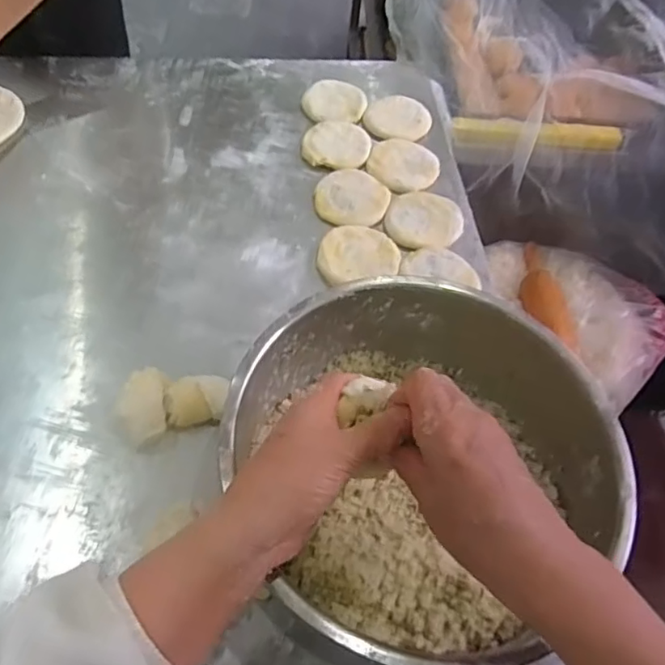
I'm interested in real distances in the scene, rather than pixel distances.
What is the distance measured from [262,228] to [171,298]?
13.7cm

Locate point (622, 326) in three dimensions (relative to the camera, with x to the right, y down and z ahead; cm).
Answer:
(39.1, -0.9, 80.1)

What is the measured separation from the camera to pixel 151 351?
1.848 ft

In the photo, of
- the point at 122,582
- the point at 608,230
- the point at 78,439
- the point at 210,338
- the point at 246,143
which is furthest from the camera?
the point at 608,230

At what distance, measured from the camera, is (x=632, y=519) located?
0.397 m

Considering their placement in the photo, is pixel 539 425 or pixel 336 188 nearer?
pixel 539 425

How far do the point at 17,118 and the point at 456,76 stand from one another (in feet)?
2.001

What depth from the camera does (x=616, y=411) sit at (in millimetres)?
776

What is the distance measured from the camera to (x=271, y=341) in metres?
0.448

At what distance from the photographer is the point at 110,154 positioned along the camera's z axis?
69.3 centimetres

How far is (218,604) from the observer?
299mm

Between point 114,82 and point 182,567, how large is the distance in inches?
27.73

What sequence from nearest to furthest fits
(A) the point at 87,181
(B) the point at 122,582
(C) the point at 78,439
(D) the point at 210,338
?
1. (B) the point at 122,582
2. (C) the point at 78,439
3. (D) the point at 210,338
4. (A) the point at 87,181

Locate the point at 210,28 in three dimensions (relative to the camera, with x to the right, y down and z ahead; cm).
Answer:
(-47.7, -118.7, 223.5)

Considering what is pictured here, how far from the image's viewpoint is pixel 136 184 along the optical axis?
0.672 metres

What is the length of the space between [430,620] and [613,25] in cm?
97.1

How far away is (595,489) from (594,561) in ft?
0.495

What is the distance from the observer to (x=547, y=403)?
49.8 centimetres

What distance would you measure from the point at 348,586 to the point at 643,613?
17.3 cm

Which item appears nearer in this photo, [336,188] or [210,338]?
[210,338]

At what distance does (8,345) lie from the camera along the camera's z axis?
0.540 meters

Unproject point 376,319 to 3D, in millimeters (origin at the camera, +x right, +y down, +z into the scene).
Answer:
(39, -11, 519)

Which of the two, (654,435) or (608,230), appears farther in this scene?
(654,435)
